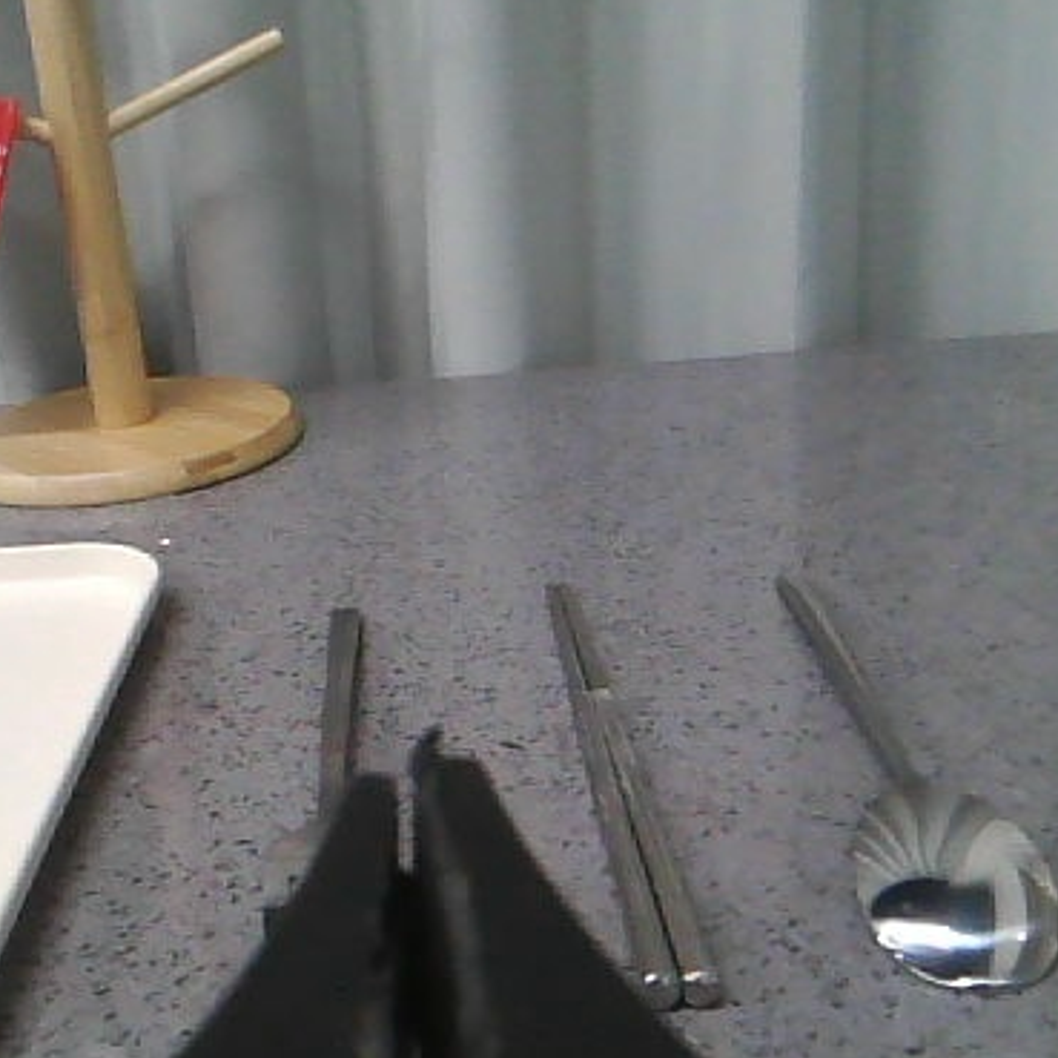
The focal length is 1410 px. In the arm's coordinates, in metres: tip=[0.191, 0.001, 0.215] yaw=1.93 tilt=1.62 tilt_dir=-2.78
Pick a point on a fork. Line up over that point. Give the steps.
Fork: pixel (339, 695)
Where the gripper would land: below the picture
Gap right in the picture ≈ -0.031 m
Gap up in the picture ≈ 0.240 m
Picture right, in the arm's axes = (cos(yaw), sin(yaw)) = (cos(1.93), sin(1.93)) = (-0.352, 0.936)
Picture up, in the arm's axes = (-sin(yaw), cos(yaw)) = (-0.936, -0.352)
Move = gap right × picture right + gap up × picture up = -0.031 × (-0.352, 0.936) + 0.240 × (-0.936, -0.352) = (-0.214, -0.113) m
Goal = tip + move = (0.191, 0.001) + (-0.214, -0.113) = (-0.023, -0.112) m
Length of the move = √((-0.214)² + (-0.113)²) = 0.242 m
Lined up to begin with (within 0.02 m)? 0.242 ≥ 0.02, so no
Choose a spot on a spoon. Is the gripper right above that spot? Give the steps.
Spoon: pixel (904, 804)
Where the gripper would land: below the picture
Gap right in the picture ≈ 0.095 m
Gap up in the picture ≈ 0.174 m
Picture right, in the arm's axes = (cos(yaw), sin(yaw)) = (cos(1.93), sin(1.93)) = (-0.352, 0.936)
Picture up, in the arm's axes = (-sin(yaw), cos(yaw)) = (-0.936, -0.352)
Move = gap right × picture right + gap up × picture up = 0.095 × (-0.352, 0.936) + 0.174 × (-0.936, -0.352) = (-0.196, 0.028) m
Goal = tip + move = (0.191, 0.001) + (-0.196, 0.028) = (-0.005, 0.029) m
Length of the move = √((-0.196)² + 0.028²) = 0.198 m
Lined up (within 0.02 m)? 0.198 ≥ 0.02, so no
